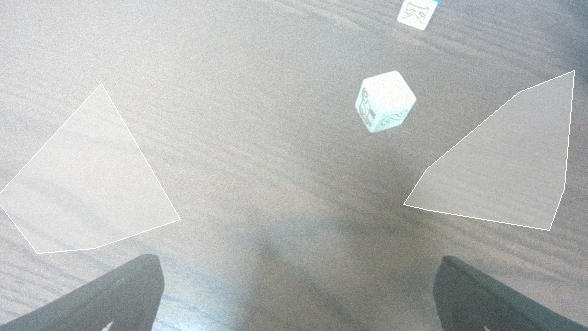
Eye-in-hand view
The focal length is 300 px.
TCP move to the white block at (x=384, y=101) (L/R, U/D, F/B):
right by 0.06 metres, up by 0.02 metres, forward by 0.14 metres
